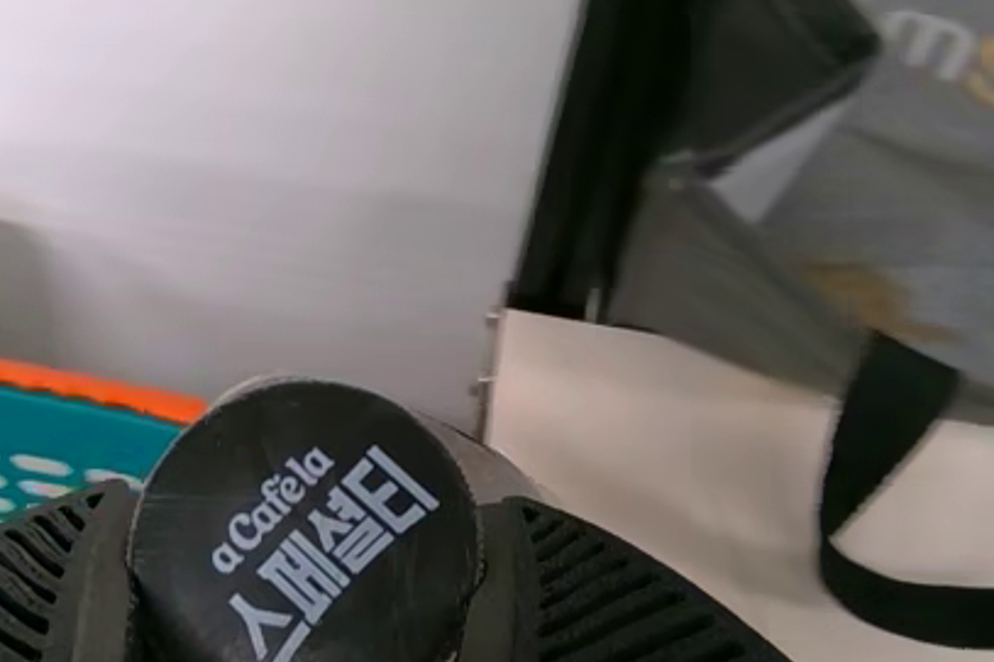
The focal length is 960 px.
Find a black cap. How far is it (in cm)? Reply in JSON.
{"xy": [306, 548], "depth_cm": 10.4}
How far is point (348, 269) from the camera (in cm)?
74.3
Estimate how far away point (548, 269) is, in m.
0.48
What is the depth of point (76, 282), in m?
0.81
